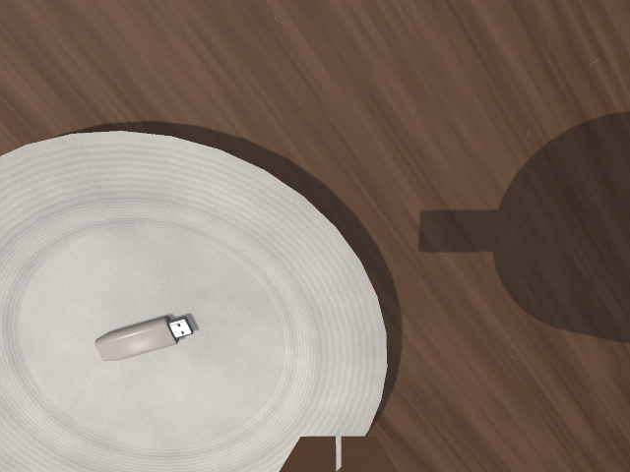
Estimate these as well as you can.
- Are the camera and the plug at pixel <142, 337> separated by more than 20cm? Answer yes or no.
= yes
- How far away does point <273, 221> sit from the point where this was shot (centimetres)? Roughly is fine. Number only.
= 24
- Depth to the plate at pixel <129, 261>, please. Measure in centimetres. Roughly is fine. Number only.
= 26
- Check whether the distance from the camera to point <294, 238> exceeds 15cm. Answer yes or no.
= yes
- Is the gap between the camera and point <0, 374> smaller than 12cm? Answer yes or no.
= no
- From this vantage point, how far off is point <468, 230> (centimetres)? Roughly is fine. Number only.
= 26
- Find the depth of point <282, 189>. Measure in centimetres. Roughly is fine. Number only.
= 24
